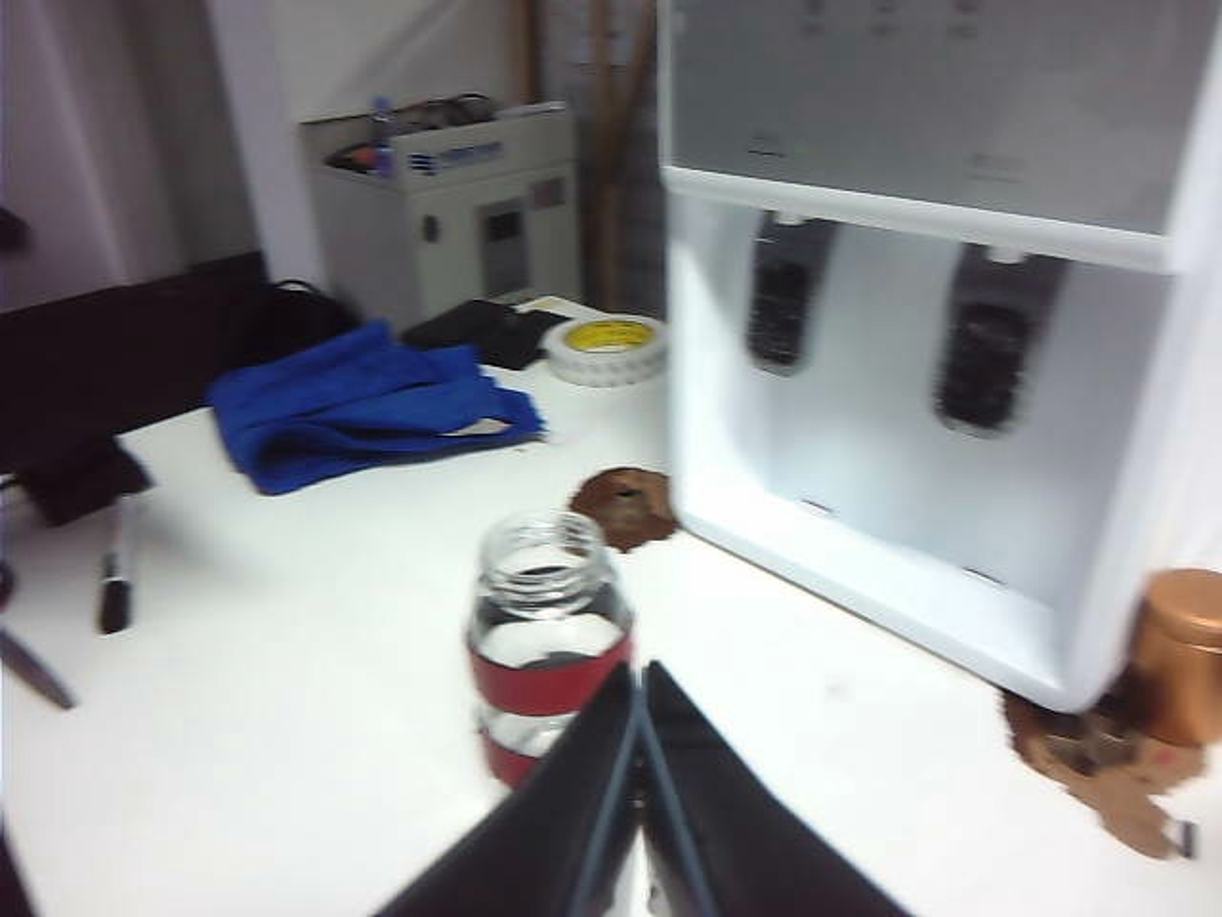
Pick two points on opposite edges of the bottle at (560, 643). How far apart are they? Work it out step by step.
Physical size: about 5.7 cm
Opposite edges: (470, 657), (631, 633)
Apparent size = sqrt((631 - 470)^2 + (657 - 633)^2) = 163 px
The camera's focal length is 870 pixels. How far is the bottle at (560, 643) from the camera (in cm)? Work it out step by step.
Depth = focal length * physical size / apparent size = 870 * 5.7 / 163 = 30.4 cm
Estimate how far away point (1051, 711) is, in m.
0.38
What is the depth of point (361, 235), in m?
1.93
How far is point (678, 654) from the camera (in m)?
0.42
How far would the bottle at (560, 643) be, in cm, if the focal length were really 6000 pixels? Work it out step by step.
Depth = focal length * physical size / apparent size = 6000 * 5.7 / 163 = 209.8 cm
